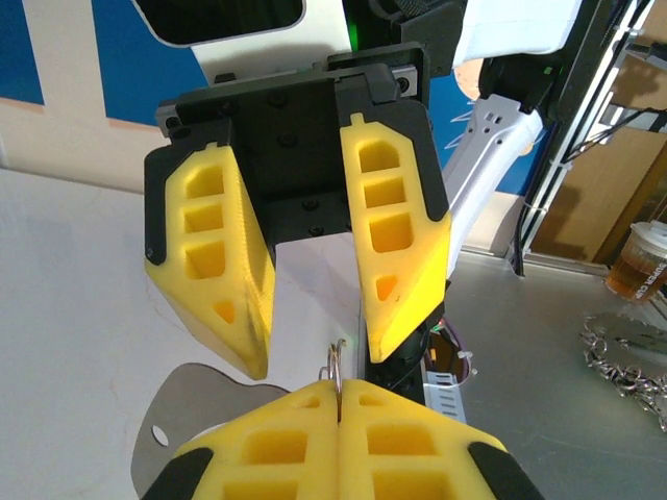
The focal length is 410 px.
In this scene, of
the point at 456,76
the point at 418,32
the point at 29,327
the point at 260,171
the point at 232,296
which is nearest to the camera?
the point at 232,296

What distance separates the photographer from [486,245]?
0.805 m

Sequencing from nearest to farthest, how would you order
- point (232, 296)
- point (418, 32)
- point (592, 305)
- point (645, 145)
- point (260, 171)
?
point (232, 296) < point (260, 171) < point (418, 32) < point (592, 305) < point (645, 145)

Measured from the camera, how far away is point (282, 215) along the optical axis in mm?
162

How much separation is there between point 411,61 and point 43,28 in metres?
0.783

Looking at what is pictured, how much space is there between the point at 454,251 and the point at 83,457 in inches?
16.07

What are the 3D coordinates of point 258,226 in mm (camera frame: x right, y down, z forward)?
(-25, -8, 135)

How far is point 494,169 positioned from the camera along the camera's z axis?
1.338 feet

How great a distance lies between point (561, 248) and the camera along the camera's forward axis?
3.372 ft

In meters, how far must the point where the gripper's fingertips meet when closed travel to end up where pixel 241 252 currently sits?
0.044

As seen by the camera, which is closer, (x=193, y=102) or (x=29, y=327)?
(x=193, y=102)

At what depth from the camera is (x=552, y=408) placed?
502 mm

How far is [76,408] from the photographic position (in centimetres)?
40.5

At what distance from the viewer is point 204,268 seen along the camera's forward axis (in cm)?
11.2

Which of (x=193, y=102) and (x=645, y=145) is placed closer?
(x=193, y=102)

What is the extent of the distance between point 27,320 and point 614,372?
0.750 metres

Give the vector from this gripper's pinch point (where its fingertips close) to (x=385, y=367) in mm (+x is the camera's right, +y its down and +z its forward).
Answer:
(60, 107, 400)

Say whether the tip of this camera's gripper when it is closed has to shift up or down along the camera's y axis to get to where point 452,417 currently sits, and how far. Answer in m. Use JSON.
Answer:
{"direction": "down", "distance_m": 0.158}

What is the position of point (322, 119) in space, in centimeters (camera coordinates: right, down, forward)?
(-0.4, -4.3, 13.6)

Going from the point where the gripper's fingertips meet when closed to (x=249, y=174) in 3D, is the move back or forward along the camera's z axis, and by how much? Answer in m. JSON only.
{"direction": "forward", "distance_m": 0.044}

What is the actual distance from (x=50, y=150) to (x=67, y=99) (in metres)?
0.114

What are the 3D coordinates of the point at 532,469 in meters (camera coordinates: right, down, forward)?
(0.210, 0.233, 0.430)

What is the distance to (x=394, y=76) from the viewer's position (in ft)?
0.456

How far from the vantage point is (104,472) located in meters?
0.361

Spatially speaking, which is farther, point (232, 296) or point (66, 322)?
point (66, 322)

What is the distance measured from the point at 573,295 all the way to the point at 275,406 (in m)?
0.780

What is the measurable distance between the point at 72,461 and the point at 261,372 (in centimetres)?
37.8
